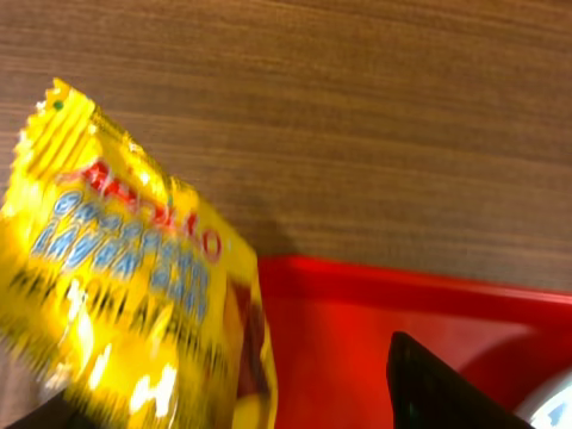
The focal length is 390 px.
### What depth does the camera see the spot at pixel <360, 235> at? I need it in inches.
6.4

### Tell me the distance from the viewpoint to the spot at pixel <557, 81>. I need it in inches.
7.8

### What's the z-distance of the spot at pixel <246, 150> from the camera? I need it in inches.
6.5

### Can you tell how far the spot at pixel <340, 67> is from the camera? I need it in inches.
7.1

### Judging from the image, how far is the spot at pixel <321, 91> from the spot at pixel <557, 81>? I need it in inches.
4.9

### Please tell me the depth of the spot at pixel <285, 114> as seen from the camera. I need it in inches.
6.7

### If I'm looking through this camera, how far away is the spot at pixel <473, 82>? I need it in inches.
7.5

